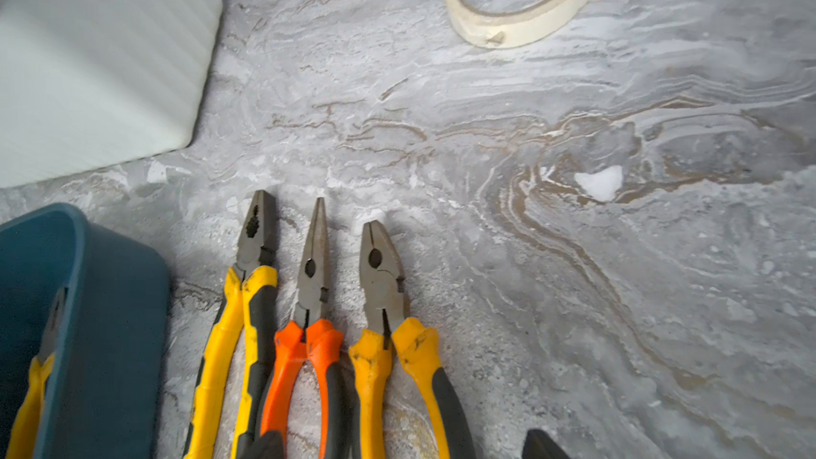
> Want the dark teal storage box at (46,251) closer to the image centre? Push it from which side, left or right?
left
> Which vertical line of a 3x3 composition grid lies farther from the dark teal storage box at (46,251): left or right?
right
